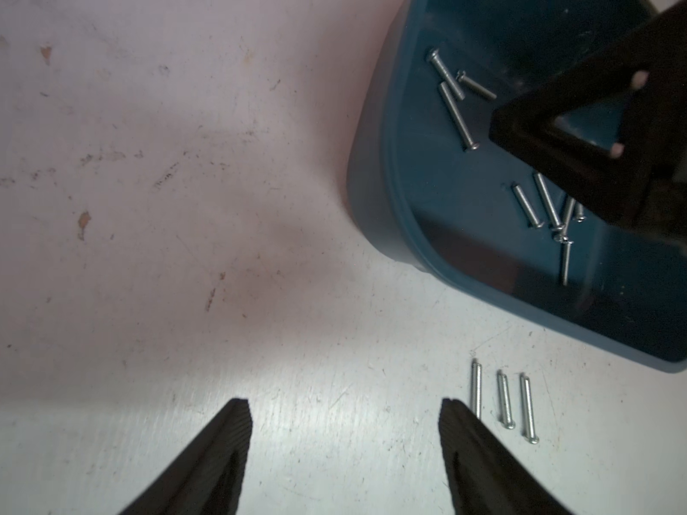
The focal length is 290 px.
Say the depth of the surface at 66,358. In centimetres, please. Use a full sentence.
The distance between the lens and the surface at 66,358 is 11.4 centimetres.
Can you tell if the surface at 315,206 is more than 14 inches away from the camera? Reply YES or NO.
NO
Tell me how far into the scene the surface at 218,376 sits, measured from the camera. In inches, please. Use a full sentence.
From where the picture was taken, the surface at 218,376 is about 5.3 inches away.
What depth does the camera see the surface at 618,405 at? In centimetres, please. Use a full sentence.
In camera coordinates, the surface at 618,405 has a depth of 25.2 centimetres.
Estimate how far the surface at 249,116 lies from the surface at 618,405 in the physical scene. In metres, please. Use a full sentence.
The distance of the surface at 618,405 from the surface at 249,116 is about 0.357 metres.
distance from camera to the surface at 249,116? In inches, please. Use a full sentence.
The distance between the lens and the surface at 249,116 is 5.4 inches.
